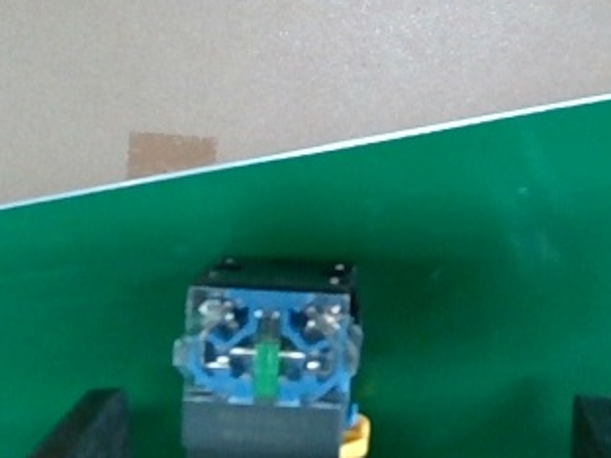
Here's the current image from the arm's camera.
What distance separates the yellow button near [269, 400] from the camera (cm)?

Around 15.7 cm.

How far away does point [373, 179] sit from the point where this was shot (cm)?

Around 17.6 cm.

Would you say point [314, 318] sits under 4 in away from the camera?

No.

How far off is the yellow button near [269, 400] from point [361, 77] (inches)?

Around 4.8 in.

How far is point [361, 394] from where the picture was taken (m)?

Around 0.184 m.

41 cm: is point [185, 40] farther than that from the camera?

No.

